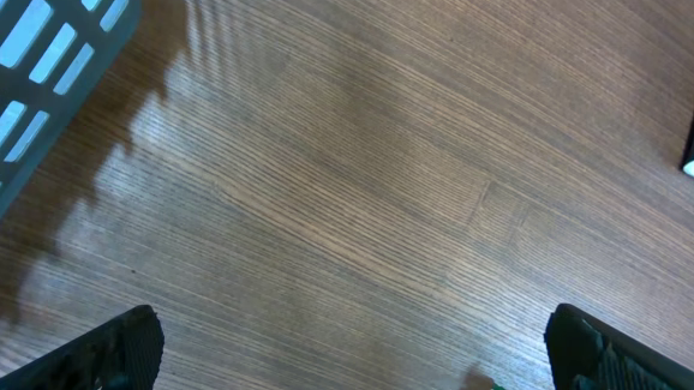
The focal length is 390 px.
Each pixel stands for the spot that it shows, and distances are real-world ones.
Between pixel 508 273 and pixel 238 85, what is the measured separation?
0.737 ft

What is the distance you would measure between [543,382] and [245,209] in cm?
24.4

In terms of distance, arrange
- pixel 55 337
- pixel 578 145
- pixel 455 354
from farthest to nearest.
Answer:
pixel 578 145
pixel 455 354
pixel 55 337

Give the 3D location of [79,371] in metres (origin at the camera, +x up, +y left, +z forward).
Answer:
(-0.031, 0.047, 0.070)

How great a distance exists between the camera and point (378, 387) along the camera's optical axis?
256mm

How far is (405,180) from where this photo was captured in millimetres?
264

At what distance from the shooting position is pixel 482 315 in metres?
0.272

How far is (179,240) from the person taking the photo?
236 mm

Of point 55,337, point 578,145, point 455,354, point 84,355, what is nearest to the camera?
point 84,355

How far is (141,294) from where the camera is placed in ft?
0.758

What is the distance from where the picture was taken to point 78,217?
0.226m

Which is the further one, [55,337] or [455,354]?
[455,354]

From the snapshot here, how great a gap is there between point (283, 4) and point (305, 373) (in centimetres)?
23.8

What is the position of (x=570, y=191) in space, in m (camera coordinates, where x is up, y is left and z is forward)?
(0.003, -0.170, 0.289)

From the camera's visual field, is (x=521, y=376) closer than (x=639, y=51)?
Yes

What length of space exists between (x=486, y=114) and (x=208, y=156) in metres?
0.193

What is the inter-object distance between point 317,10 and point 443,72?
0.096 meters

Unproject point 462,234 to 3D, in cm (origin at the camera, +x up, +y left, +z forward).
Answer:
(-2.8, -8.1, 27.1)

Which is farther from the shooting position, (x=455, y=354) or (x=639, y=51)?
(x=639, y=51)

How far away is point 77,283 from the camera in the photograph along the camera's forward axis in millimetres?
225

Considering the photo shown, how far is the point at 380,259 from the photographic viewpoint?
25.9 cm

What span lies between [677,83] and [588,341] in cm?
35.0

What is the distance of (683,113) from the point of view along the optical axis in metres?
0.314
